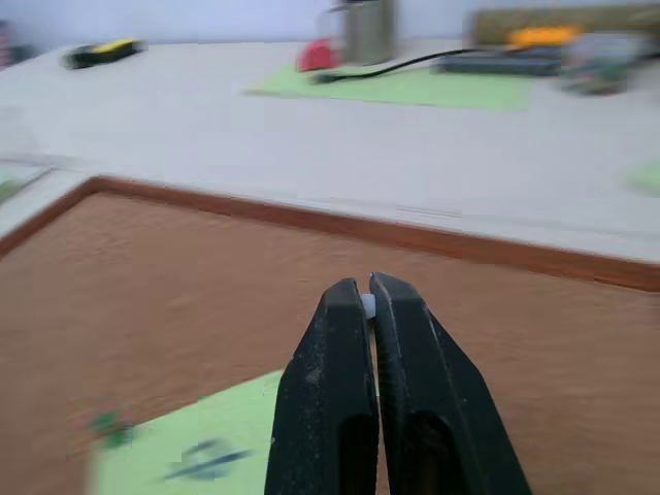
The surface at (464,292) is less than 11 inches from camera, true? yes
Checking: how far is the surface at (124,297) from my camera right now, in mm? roughly 212 millimetres
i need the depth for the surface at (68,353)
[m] roughly 0.188 metres
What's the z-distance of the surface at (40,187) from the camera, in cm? roughly 34.8 centimetres
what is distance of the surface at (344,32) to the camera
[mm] roughly 498 millimetres
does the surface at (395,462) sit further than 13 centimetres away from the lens no
